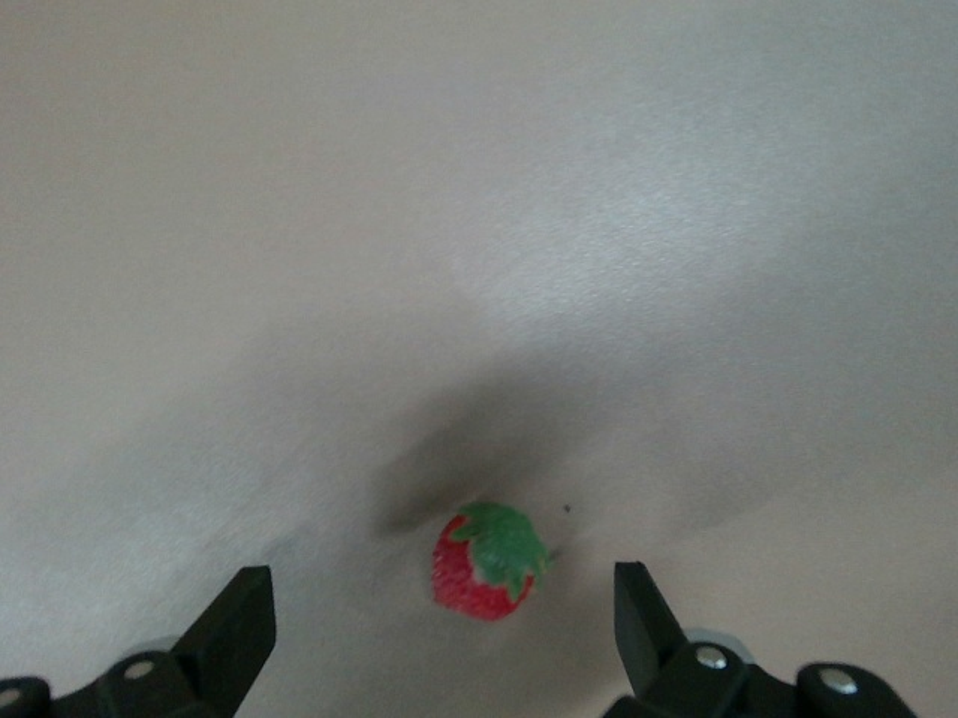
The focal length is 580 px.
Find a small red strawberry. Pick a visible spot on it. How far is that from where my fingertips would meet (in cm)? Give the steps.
Where the fingertips would meet: pixel (444, 572), depth ≈ 16.4 cm
Small red strawberry: pixel (490, 557), depth ≈ 15.9 cm
Ahead = object depth - fingertip depth = 15.9 - 16.4 = -0.5 cm
Right of the fingertips ≈ 1.3 cm
Down from the fingertips ≈ -0.6 cm
Distance = √(ahead² + right² + down²) = √((-0.5)² + 1.3² + (-0.6)²) = 1.5 cm
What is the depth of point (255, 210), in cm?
17.9
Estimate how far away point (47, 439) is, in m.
0.187
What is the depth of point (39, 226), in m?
0.182
